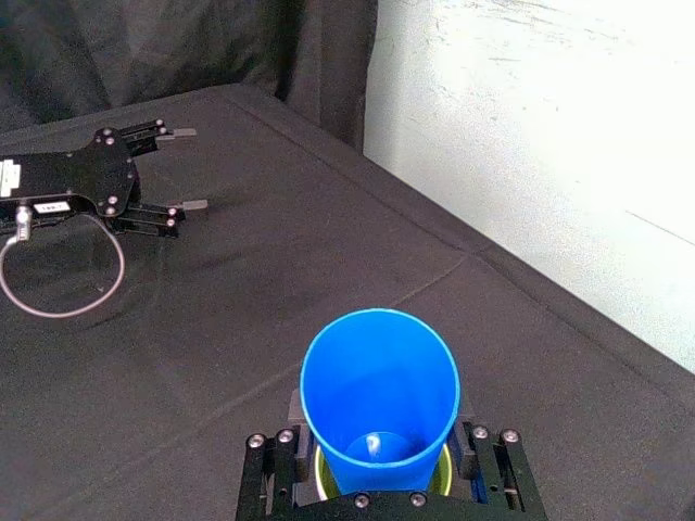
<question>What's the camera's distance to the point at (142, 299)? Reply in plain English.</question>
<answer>I'd estimate 394 millimeters.</answer>
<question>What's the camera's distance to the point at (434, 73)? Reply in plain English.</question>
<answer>I'd estimate 772 millimeters.</answer>
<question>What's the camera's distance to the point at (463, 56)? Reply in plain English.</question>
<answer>I'd estimate 710 millimeters.</answer>
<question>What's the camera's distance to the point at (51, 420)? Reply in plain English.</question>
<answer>I'd estimate 307 millimeters.</answer>
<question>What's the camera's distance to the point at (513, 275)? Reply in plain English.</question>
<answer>I'd estimate 422 millimeters.</answer>
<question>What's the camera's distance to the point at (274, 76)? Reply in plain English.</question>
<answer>I'd estimate 796 millimeters.</answer>
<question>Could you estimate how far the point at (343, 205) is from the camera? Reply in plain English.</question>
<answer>The point at (343, 205) sits about 506 millimeters away.</answer>
